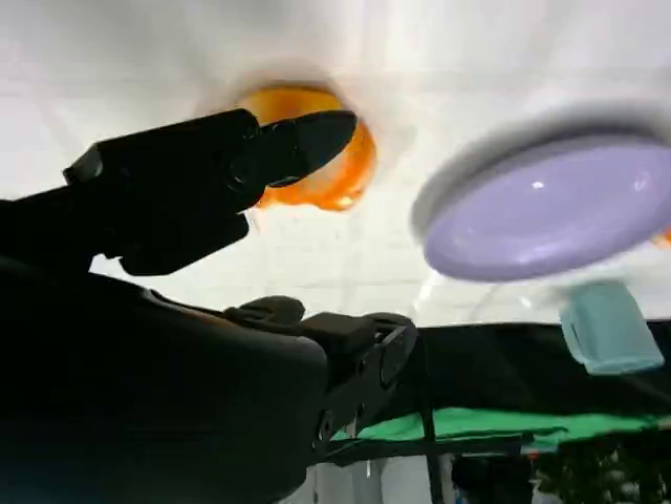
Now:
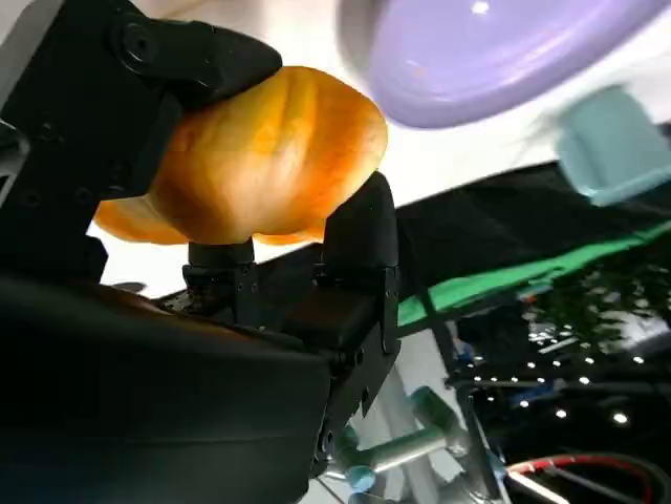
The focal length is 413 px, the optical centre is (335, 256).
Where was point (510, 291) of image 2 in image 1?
[513, 440]
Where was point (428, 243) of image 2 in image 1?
[442, 367]
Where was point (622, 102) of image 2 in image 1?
[619, 294]
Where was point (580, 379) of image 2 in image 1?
out of view
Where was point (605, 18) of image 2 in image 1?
[596, 238]
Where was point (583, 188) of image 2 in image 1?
[577, 354]
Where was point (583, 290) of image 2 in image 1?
[599, 469]
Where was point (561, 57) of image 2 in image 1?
[564, 254]
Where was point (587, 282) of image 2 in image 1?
[604, 462]
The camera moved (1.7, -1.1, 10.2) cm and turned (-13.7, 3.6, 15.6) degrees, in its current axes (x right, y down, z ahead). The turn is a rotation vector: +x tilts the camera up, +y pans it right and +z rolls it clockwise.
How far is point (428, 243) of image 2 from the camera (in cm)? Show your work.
In image 1: (442, 367)
Lens distortion: small
With the camera's turn undone = (442, 367) rotated by (13.7, -3.6, -15.6) degrees = (424, 238)
Disparity in y = 238 - 243 = -5 px, too small to triangulate
Estimated depth ≈ 91.8 cm
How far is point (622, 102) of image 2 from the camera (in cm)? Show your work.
In image 1: (619, 294)
Lens distortion: small
With the camera's turn undone = (619, 294) rotated by (13.7, -3.6, -15.6) degrees = (576, 122)
Disparity in x = 576 - 622 = -46 px
Pixels from centre = 576 - 335 = 241 px
Depth = (focal length × move right - pixels from centre × move ahead) / disparity = (413 × 1.7 - 241 × 10.2) / (-46) = (702.1 - 2458.2) / (-46) = -1756.1 / (-46) = 38.2 cm
